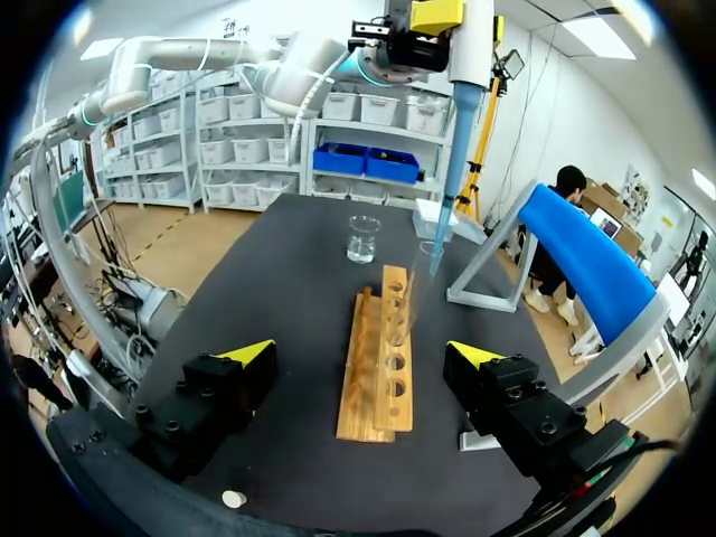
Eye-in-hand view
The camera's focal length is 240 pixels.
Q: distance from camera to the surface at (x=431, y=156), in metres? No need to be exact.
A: 2.18 metres
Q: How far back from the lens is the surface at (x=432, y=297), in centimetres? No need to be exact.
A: 44 centimetres
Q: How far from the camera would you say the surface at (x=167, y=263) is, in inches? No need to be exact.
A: 56 inches
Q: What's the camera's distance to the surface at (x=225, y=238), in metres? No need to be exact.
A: 1.80 metres
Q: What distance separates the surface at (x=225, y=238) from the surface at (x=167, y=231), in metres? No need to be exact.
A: 0.81 metres
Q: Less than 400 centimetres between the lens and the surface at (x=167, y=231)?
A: yes
